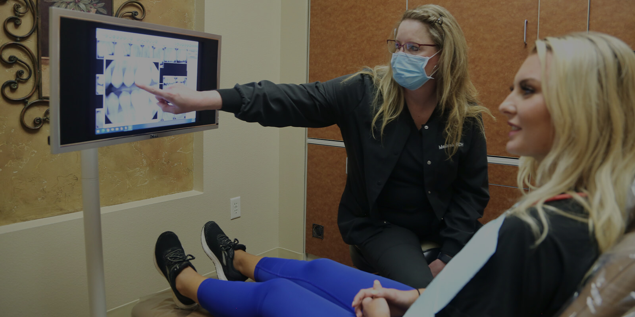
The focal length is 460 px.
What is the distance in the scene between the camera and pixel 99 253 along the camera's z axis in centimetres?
153

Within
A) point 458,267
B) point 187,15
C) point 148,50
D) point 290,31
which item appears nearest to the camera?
point 458,267

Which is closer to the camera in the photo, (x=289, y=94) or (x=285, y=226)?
(x=289, y=94)

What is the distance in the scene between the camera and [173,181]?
255 centimetres

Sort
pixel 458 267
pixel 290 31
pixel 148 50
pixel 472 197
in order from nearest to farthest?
pixel 458 267 < pixel 148 50 < pixel 472 197 < pixel 290 31

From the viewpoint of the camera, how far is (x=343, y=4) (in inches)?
107

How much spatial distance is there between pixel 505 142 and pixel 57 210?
2.14m

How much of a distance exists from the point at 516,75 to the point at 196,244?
2.08 m

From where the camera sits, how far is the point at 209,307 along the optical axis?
1472mm

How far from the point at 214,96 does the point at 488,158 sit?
58.8 inches

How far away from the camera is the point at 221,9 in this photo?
2549 millimetres

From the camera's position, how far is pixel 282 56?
9.85ft

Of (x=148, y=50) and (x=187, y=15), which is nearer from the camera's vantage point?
(x=148, y=50)

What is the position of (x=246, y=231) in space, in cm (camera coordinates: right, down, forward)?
(-45, 46, 291)

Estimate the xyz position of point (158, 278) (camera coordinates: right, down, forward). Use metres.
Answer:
(-0.84, 0.63, 2.42)

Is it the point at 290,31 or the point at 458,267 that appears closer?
the point at 458,267

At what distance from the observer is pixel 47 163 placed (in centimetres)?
200

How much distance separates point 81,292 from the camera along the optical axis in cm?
207

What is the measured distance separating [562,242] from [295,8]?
2466mm

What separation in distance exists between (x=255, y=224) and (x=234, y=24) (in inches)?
49.2

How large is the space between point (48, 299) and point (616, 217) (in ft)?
6.87

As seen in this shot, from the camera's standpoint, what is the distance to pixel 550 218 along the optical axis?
80cm

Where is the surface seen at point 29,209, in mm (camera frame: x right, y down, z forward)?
(-1232, 220, 1956)
